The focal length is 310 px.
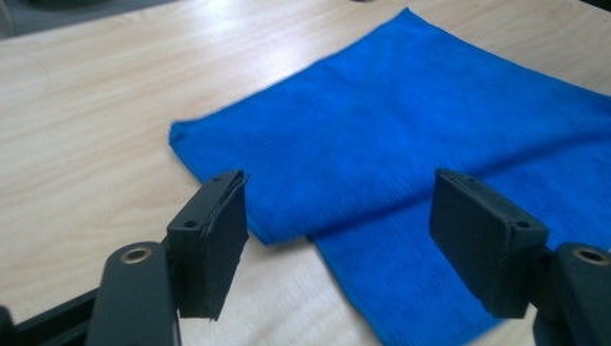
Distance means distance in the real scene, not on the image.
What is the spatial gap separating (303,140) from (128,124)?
0.127 metres

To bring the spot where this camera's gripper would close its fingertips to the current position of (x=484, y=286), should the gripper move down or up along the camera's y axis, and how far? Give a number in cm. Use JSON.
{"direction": "down", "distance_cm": 2.0}

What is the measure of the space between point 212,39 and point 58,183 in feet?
0.606

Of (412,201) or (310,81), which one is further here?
(310,81)

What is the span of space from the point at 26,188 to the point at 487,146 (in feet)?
1.001

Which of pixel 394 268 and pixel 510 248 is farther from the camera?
pixel 394 268

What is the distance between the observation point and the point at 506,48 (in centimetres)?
32.4

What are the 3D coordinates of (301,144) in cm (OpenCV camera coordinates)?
(-0.3, -2.0, 21.9)

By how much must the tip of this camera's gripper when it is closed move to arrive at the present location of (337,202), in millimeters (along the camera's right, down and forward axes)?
(8, 9, 61)

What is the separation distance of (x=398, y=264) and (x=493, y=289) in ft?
0.327

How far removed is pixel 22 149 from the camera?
0.676 feet

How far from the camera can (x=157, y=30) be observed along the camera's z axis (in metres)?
0.304

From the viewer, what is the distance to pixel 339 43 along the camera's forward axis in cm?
30.9

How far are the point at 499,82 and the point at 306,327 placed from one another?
0.268m

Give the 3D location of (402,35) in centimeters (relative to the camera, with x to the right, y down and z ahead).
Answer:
(9.9, -14.2, 32.0)

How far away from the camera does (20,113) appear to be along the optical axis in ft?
0.741

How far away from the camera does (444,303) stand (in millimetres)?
158

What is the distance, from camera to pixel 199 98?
0.247 meters

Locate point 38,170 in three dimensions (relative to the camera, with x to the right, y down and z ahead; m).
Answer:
(-0.170, -0.001, 0.196)

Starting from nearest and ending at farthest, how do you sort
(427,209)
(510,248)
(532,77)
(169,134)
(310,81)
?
(510,248), (427,209), (169,134), (310,81), (532,77)

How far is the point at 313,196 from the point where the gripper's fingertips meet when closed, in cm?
6.1

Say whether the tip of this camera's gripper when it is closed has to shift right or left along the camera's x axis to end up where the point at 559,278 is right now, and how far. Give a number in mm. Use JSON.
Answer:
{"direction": "right", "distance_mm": 39}

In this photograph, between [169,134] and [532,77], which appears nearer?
[169,134]

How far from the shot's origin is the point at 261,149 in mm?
214

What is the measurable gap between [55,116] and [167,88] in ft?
0.263

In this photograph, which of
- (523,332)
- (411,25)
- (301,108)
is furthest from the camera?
(411,25)

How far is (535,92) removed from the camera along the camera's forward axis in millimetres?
275
